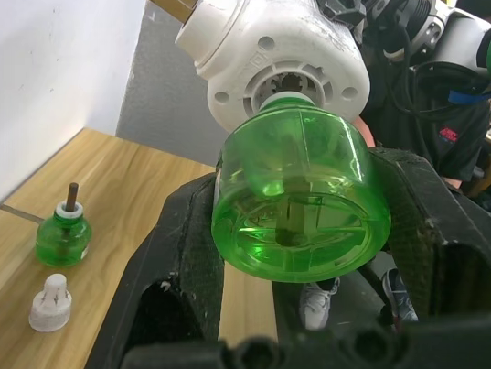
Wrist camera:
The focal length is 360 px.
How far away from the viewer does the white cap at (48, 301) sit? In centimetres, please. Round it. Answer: That's 27 centimetres.
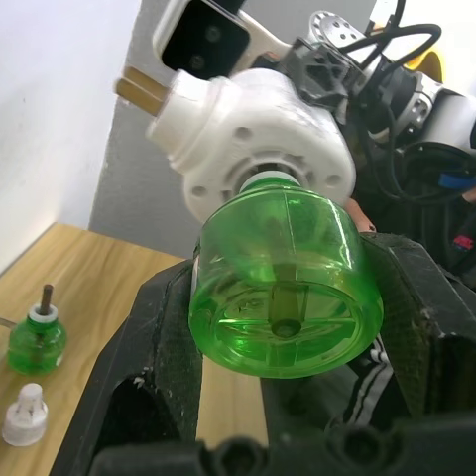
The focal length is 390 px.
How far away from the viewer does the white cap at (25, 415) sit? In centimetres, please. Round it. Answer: That's 28 centimetres.
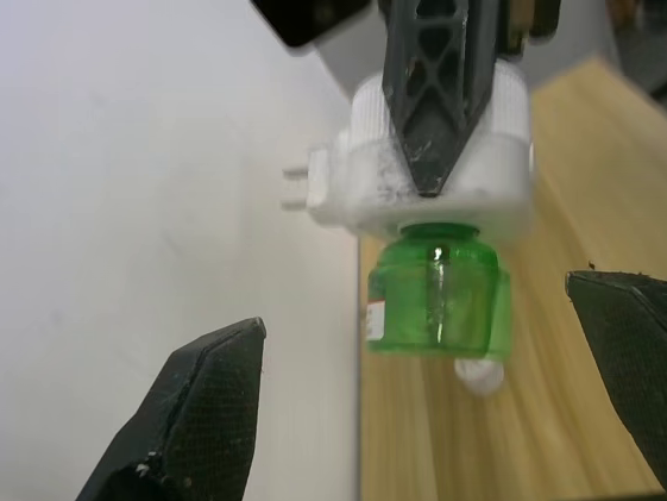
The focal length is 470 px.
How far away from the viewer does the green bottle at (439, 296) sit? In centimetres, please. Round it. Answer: That's 11 centimetres.
